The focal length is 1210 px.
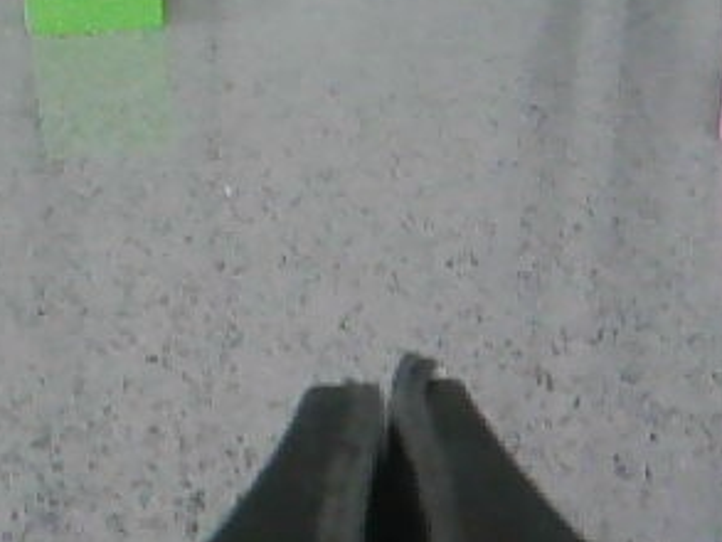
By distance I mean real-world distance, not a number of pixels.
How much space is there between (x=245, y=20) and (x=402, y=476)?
48.4 cm

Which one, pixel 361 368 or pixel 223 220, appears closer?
pixel 361 368

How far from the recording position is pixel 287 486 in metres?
0.098

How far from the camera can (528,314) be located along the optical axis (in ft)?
1.039

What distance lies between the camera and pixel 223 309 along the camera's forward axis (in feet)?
1.065

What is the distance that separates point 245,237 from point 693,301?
130 millimetres

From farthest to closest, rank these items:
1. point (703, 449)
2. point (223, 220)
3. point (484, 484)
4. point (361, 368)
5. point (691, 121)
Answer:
point (691, 121), point (223, 220), point (361, 368), point (703, 449), point (484, 484)

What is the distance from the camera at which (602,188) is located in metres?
0.385

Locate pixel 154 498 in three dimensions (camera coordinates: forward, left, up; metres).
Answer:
(0.256, 0.043, -0.047)

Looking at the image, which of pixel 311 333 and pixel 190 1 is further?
pixel 190 1

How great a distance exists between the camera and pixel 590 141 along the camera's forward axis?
16.56 inches

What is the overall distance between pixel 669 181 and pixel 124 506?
0.214 metres

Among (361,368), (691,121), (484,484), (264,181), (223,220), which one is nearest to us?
(484,484)

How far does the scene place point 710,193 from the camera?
0.378m

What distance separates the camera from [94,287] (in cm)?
33.8

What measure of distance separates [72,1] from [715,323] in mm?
350

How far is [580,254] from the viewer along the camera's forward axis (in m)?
0.345

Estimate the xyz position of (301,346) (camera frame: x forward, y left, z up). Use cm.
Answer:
(30.7, 1.5, -1.9)

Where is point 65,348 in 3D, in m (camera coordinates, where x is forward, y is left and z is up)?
(0.310, 0.075, -0.019)

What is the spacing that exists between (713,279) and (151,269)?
15.7 centimetres

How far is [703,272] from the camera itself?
0.333 meters
